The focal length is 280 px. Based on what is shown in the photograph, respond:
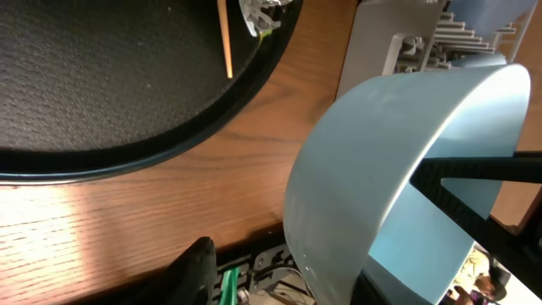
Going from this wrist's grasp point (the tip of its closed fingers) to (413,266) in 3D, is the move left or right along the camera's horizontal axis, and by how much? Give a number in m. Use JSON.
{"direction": "right", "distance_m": 0.079}

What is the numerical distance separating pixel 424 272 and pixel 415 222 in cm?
2.7

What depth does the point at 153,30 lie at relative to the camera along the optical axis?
20.2cm

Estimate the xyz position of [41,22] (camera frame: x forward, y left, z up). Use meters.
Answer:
(0.161, 0.137, 0.077)

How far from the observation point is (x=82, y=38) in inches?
6.94

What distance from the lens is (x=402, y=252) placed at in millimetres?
152

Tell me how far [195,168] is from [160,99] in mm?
78

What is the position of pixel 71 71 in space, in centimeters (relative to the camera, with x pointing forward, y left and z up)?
(17.9, 13.2, 5.3)

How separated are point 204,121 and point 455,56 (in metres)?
0.546

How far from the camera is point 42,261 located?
0.689 ft

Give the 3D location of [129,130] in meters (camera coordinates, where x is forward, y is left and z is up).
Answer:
(0.214, 0.112, 0.018)

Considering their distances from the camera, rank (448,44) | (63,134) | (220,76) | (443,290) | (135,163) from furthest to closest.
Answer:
(448,44) → (220,76) → (135,163) → (63,134) → (443,290)

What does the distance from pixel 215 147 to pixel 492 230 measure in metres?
0.227

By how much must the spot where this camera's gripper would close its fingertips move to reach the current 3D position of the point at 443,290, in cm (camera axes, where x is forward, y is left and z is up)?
(5.4, -9.4, -4.2)

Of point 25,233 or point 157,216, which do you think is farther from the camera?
point 157,216

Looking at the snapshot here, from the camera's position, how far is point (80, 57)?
17.9 cm

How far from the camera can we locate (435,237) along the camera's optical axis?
0.153 meters

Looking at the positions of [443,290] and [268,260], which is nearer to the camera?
[443,290]

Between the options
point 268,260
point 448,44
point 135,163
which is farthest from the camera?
point 448,44

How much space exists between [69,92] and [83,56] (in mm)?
26

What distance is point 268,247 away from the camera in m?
0.368

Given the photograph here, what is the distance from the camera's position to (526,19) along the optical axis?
583mm

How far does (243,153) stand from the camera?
0.310m

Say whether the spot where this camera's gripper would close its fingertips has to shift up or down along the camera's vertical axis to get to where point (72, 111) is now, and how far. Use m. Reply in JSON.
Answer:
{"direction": "up", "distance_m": 0.062}

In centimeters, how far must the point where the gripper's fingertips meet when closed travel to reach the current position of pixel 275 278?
33.4

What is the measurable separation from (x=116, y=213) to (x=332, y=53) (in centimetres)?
29.9

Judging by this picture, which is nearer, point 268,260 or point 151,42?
point 151,42
